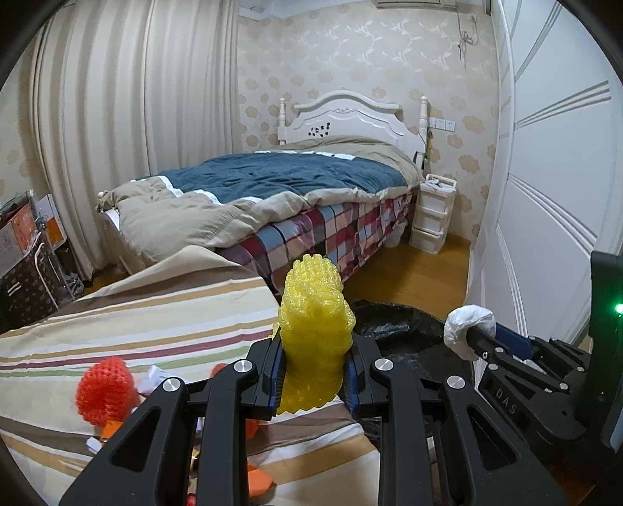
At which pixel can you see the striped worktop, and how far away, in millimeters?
(156, 323), 286 millimeters

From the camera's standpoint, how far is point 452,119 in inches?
57.73

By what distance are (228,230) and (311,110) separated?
2.202 metres

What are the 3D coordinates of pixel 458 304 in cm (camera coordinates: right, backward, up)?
(88.8, -125.3, -26.1)

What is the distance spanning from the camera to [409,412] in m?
0.052

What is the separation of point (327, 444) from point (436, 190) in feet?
5.803

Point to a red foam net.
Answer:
[103,389]

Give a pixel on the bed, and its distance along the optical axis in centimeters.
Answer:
(270,205), 57.9 centimeters

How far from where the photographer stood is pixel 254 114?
227.6cm

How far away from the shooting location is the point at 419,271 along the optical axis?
155.1 centimetres

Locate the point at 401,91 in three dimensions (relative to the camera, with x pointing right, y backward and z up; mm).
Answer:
(774, -1589, 1481)

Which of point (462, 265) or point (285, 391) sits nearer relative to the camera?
point (285, 391)

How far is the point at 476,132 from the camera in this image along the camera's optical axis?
1.396 m

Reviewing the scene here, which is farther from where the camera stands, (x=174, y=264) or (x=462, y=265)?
(x=462, y=265)

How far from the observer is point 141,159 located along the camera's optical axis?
142.0cm

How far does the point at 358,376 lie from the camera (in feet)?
0.243

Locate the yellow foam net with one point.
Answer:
(314, 339)

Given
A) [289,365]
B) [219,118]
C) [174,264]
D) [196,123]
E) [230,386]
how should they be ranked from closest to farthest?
[230,386] < [289,365] < [174,264] < [196,123] < [219,118]

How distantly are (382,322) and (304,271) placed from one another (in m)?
0.367

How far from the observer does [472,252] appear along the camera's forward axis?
1.774 meters

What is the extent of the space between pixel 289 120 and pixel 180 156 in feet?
4.127
